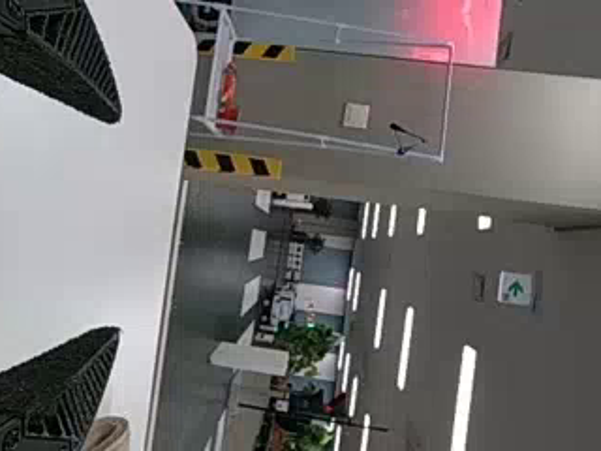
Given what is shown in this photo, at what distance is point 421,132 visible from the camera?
7.002 feet

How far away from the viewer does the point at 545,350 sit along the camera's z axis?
9.213ft

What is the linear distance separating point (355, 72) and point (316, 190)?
0.727m

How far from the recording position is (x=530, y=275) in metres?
2.978

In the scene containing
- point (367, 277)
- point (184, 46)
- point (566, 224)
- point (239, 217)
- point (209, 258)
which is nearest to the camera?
point (184, 46)

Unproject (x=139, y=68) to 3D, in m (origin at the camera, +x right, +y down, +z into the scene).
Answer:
(-0.185, -0.181, 0.457)

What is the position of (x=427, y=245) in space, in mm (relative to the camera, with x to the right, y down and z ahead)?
(1845, 287, 6031)

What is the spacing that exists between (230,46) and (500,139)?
145.0 centimetres

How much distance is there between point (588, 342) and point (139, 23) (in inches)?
111.80

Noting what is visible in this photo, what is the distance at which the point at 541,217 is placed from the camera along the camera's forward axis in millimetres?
2477

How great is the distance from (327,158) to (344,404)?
5.482 metres

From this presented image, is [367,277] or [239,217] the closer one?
[239,217]

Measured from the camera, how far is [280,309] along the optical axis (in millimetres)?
9426

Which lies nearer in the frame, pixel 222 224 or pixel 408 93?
pixel 408 93

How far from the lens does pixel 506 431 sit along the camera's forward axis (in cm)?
313.2

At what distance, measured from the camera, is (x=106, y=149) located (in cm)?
40.5

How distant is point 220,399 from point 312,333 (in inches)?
142.61

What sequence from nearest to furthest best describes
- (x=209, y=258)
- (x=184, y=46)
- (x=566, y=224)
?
1. (x=184, y=46)
2. (x=566, y=224)
3. (x=209, y=258)

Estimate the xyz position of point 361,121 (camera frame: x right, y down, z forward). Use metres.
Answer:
(0.317, -0.546, 2.141)

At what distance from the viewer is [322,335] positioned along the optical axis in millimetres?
9102

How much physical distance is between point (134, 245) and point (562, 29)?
151.64 inches

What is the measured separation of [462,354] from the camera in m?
4.125

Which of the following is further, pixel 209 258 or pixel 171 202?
pixel 209 258
